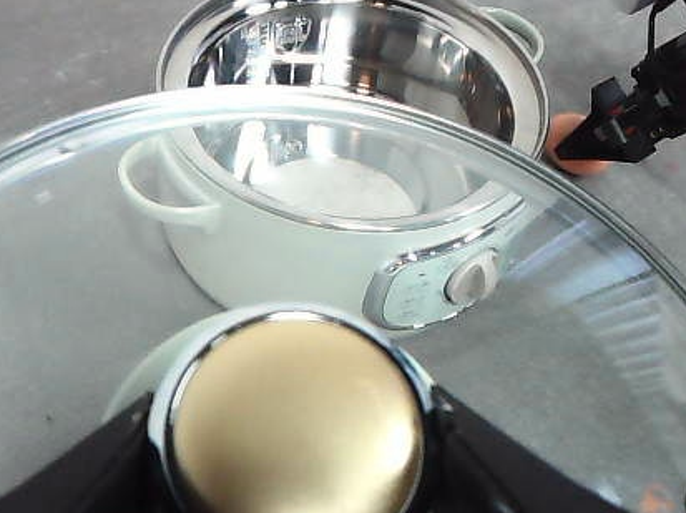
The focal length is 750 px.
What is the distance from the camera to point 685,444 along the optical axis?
18.99 inches

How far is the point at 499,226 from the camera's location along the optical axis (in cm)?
42.8

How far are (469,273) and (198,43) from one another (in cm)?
22.4

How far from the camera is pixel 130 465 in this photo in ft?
0.34

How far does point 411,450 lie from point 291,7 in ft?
1.53

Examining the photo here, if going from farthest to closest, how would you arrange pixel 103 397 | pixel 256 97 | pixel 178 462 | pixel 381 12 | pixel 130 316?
pixel 381 12, pixel 130 316, pixel 103 397, pixel 256 97, pixel 178 462

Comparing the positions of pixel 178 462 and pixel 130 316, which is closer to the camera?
pixel 178 462

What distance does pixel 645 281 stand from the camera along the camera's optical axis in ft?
0.64

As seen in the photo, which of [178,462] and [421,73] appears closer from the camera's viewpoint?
[178,462]

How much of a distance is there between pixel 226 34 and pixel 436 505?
1.423ft

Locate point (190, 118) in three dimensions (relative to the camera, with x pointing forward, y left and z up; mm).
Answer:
(208, 42, 38)

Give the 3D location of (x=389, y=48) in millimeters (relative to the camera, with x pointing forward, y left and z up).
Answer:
(547, -33, 149)

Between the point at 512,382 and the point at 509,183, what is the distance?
312mm

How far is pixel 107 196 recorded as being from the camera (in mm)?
557

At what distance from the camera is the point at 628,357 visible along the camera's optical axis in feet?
1.72

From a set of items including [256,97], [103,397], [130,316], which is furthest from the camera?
[130,316]

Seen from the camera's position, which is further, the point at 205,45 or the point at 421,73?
the point at 421,73

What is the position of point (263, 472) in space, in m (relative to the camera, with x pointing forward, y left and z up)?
(0.101, 0.011, -0.029)

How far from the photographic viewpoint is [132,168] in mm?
428

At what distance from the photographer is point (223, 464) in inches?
4.01

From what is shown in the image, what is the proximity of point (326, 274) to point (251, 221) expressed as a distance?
0.165 ft

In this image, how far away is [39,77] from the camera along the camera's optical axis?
632 mm

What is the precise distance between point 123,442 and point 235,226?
309 millimetres
